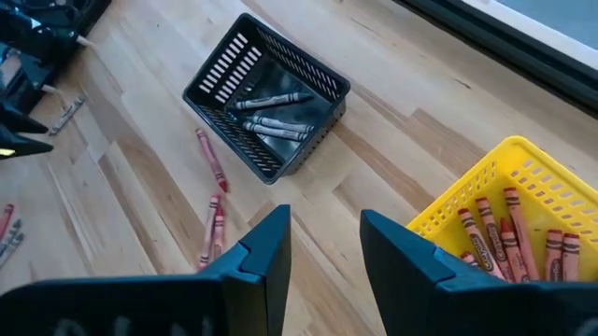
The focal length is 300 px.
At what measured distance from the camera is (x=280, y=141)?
32.7cm

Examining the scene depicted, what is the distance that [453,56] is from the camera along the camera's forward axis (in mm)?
276

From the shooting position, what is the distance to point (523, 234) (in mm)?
223

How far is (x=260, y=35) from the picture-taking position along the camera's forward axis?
0.33 meters

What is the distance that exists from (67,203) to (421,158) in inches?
19.88

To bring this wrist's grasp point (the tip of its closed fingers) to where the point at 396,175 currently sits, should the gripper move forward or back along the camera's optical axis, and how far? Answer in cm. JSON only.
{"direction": "forward", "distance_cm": 16.8}

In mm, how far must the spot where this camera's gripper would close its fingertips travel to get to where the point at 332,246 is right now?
188

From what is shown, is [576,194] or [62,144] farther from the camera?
[62,144]

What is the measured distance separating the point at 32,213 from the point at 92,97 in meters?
0.21

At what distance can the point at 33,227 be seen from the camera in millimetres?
478

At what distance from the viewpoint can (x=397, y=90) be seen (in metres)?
0.29

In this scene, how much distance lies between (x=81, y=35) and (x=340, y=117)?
1.653ft

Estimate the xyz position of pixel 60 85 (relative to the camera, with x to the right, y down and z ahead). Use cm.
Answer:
(-42.9, -14.5, 52.5)

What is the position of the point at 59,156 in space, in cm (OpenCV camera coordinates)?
(-40.0, -2.0, 48.7)

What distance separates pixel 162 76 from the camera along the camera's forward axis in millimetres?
427

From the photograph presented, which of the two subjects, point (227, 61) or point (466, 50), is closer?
point (466, 50)

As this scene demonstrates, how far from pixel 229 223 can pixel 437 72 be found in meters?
0.26

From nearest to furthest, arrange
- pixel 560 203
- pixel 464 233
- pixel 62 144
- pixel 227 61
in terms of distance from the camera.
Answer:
pixel 560 203
pixel 464 233
pixel 227 61
pixel 62 144

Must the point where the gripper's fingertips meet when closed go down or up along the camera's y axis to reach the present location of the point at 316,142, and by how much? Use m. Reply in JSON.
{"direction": "up", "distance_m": 0.043}

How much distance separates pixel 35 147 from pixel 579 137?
0.60m

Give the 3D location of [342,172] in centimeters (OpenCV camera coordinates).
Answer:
(3.7, 0.4, 29.8)

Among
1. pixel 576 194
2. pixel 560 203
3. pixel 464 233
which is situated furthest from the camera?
pixel 464 233

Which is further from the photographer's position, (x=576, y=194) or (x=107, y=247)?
(x=107, y=247)

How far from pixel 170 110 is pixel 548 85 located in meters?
0.41

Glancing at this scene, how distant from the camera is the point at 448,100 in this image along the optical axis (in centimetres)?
27.1

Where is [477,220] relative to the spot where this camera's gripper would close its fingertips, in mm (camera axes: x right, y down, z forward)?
(128, 24, 133)

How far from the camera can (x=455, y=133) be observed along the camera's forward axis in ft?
0.87
